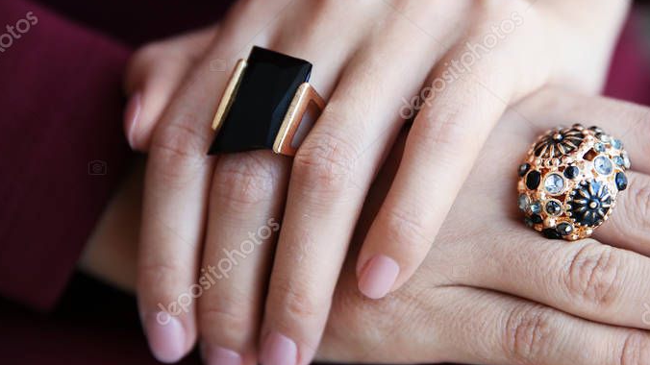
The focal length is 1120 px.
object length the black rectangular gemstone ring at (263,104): 1in.
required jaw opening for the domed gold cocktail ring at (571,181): 1in.
